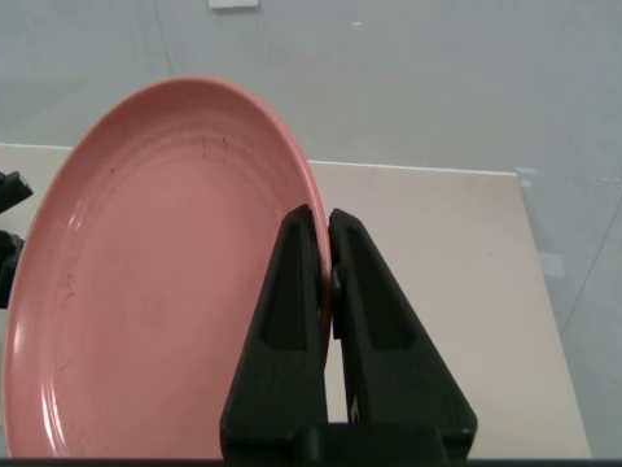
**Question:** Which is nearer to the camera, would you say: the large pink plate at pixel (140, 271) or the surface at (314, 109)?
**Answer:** the large pink plate at pixel (140, 271)

